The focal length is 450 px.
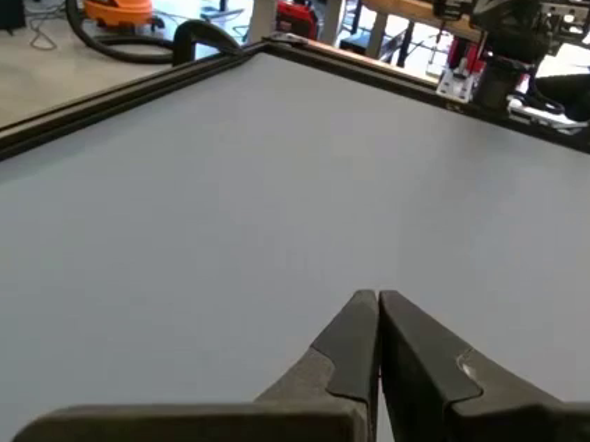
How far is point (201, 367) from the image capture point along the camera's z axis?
0.793 ft

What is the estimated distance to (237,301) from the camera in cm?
28.7

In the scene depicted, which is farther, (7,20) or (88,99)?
(7,20)

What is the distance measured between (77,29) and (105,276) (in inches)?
112.56

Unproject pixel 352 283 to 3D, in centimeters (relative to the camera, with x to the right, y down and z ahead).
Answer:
(4.2, 4.5, 32.0)

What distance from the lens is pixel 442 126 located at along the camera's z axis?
0.639 m

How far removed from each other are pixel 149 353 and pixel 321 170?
0.879 ft

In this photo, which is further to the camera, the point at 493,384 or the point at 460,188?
the point at 460,188

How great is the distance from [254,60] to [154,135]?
32.7cm

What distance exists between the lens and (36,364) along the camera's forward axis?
229 mm

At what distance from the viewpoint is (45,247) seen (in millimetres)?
301

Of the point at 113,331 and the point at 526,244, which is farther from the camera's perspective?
the point at 526,244

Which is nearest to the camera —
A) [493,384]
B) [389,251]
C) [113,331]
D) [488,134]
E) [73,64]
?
[493,384]

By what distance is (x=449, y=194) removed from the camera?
1.530ft

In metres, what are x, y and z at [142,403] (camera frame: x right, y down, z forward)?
(-0.072, 0.087, 0.218)

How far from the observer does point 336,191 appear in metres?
0.428

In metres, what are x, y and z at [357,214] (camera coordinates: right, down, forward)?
(0.057, -0.006, 0.403)

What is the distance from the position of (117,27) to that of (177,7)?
52.2 cm

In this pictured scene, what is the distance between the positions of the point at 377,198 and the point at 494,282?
13.5 centimetres

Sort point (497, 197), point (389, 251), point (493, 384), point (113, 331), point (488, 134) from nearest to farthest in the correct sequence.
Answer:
point (493, 384), point (113, 331), point (389, 251), point (497, 197), point (488, 134)

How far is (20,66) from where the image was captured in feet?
7.906

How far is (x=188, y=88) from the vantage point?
58.3 centimetres

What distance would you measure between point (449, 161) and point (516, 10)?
0.183 meters
